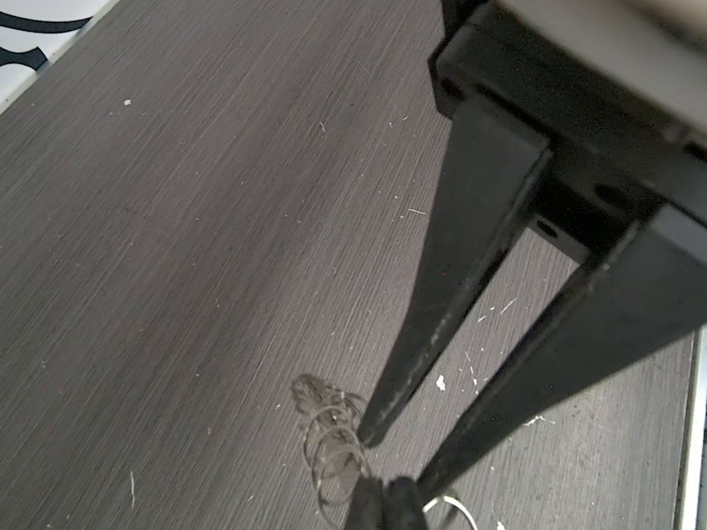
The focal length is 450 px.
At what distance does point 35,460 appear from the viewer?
0.35m

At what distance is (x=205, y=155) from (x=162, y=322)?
16.6cm

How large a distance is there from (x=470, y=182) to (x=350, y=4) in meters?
0.55

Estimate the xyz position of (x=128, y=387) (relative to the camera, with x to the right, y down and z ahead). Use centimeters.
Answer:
(-17.7, 9.0, 36.8)

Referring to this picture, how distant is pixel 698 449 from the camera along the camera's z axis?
33.7 centimetres

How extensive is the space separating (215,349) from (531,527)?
0.902 feet

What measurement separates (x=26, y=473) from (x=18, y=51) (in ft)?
1.39

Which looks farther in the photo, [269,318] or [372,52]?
[372,52]

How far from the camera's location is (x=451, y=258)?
0.10m

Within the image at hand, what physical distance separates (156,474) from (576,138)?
14.23 inches

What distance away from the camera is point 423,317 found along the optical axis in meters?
0.10

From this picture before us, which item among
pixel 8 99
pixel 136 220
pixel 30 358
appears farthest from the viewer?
pixel 8 99

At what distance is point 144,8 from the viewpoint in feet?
1.81

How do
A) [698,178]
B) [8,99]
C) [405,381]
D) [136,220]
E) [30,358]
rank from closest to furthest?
[698,178], [405,381], [30,358], [136,220], [8,99]

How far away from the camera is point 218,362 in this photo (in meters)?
0.37

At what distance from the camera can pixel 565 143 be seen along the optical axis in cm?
8.5

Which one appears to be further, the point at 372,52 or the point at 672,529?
the point at 372,52

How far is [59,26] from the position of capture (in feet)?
1.78

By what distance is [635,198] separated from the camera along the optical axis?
0.08 meters

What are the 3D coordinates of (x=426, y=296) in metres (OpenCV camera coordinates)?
(0.017, 0.006, 0.098)

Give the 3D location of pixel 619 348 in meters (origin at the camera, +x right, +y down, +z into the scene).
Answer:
(0.051, 0.015, 0.081)

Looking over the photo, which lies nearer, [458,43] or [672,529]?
[458,43]

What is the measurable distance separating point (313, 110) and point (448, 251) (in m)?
0.42
